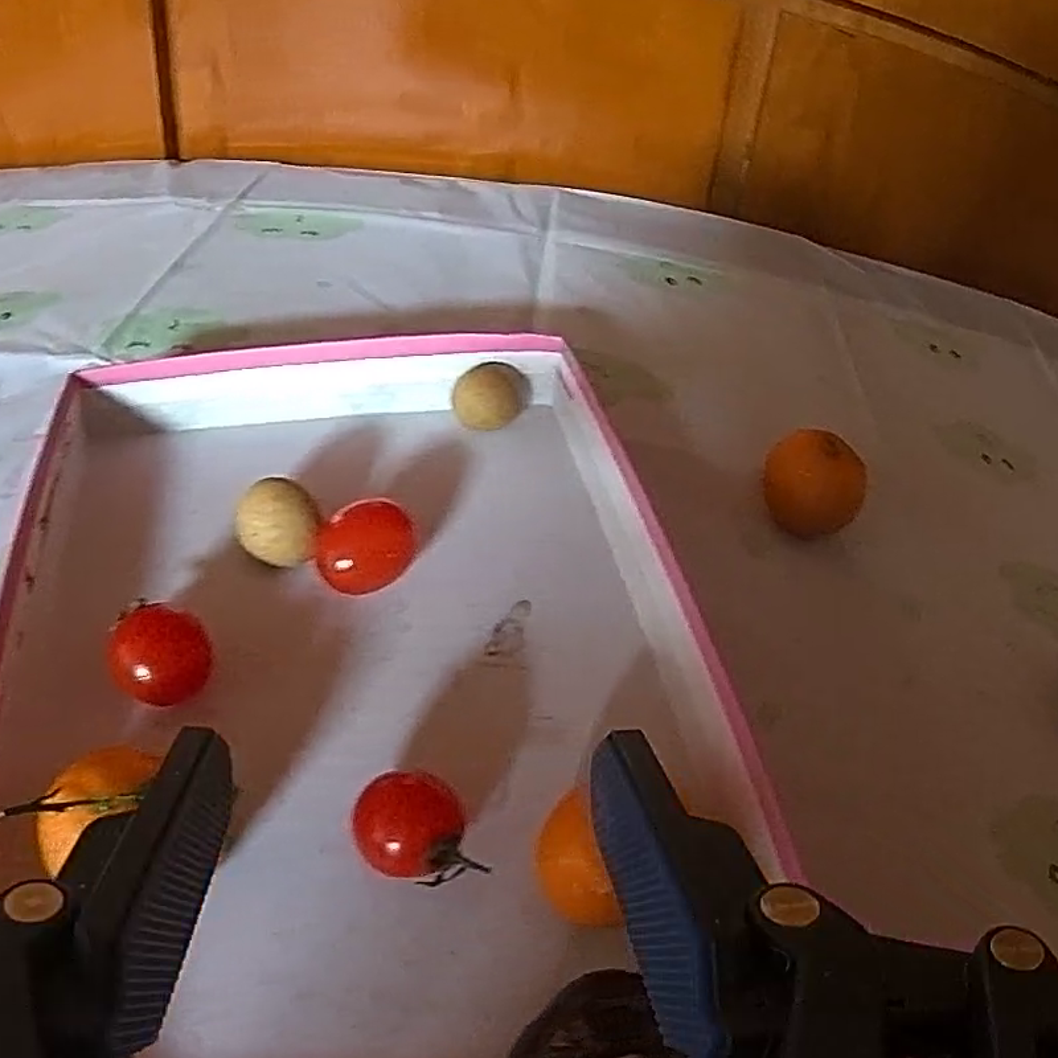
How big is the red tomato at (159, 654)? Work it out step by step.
Real size: about 2.9 cm
Edges: (111, 630), (208, 679)
Apparent size = sqrt((208 - 111)^2 + (679 - 630)^2) = 109 px
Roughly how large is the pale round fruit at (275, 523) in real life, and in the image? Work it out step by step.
Real size: about 2.6 cm
Edges: (265, 562), (288, 479)
Apparent size = sqrt((288 - 265)^2 + (562 - 479)^2) = 86 px
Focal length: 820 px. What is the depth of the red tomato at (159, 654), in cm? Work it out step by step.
Depth = focal length * real size / apparent size = 820 * 2.9 / 109 = 21.8 cm
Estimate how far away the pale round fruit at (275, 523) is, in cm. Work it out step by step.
Depth = focal length * real size / apparent size = 820 * 2.6 / 86 = 24.8 cm
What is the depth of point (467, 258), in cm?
40.1
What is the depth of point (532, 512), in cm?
27.0
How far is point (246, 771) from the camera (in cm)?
20.2
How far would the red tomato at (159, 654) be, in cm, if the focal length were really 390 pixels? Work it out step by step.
Depth = focal length * real size / apparent size = 390 * 2.9 / 109 = 10.4 cm
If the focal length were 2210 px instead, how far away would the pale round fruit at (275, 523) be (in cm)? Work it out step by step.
Depth = focal length * real size / apparent size = 2210 * 2.6 / 86 = 66.8 cm
